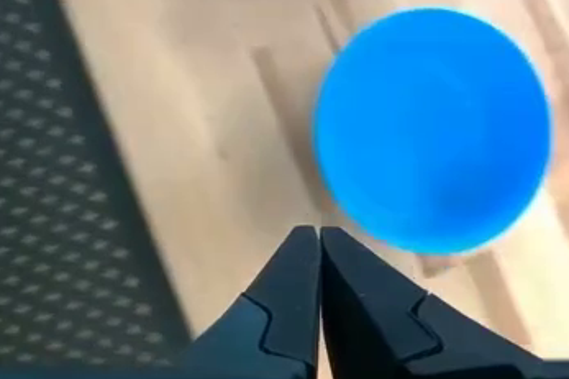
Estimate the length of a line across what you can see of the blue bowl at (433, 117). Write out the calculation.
Physical size ~ 11.9 cm
Edge pixels: (319, 93), (545, 168)
Size in pixels = sqrt((545 - 319)**2 + (168 - 93)**2) = 238 px
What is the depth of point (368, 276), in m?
0.08
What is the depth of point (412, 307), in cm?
7.1
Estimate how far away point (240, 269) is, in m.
0.29
